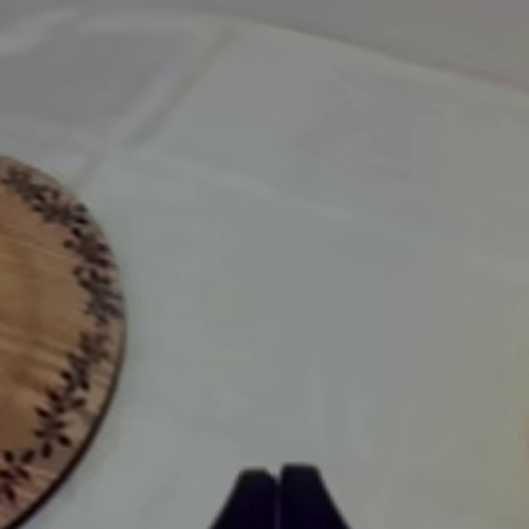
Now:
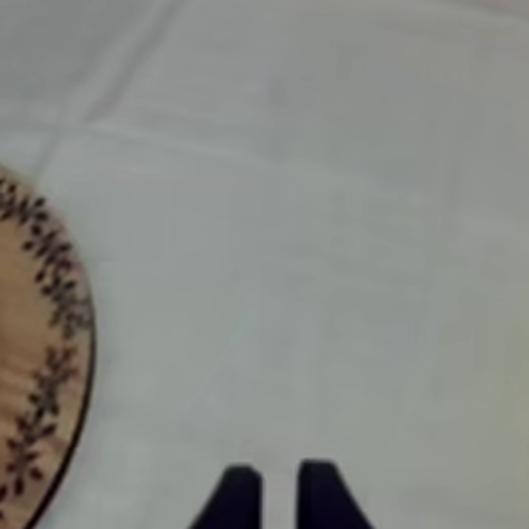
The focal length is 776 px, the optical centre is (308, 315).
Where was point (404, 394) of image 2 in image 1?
[402, 400]
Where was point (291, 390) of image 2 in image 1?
[300, 389]
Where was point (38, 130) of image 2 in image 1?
[80, 150]
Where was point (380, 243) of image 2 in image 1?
[385, 272]
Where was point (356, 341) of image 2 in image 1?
[361, 351]
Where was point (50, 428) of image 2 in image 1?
[80, 401]
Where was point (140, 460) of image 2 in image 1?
[159, 438]
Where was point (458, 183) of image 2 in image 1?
[456, 227]
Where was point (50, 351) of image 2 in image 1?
[84, 335]
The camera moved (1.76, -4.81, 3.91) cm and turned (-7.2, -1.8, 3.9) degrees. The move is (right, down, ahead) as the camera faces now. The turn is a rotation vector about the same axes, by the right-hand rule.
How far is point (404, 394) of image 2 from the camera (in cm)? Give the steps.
Match in image 1: (402, 400)
Lens distortion: small
Without the rotation = (402, 400) rotated by (7.2, 1.8, -3.9) degrees = (429, 295)
Parallax in y = 295 - 394 = -99 px
Pixels from centre = 295 - 315 = -20 px
Depth = (focal length · move down - pixels from centre · move ahead) / parallax = (776 · (-4.81) - (-20) · 3.91) / (-99) = (-3732.56 - (-78.2)) / (-99) = -3654.36 / (-99) = 36.9 cm
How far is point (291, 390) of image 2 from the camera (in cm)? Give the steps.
Match in image 1: (300, 389)
Lens distortion: small
Without the rotation = (300, 389) rotated by (7.2, 1.8, -3.9) degrees = (326, 291)
Parallax in y = 291 - 390 = -99 px
Pixels from centre = 291 - 315 = -24 px
Depth = (focal length · move down - pixels from centre · move ahead) / parallax = (776 · (-4.81) - (-24) · 3.91) / (-99) = (-3732.56 - (-93.84)) / (-99) = -3638.72 / (-99) = 36.8 cm
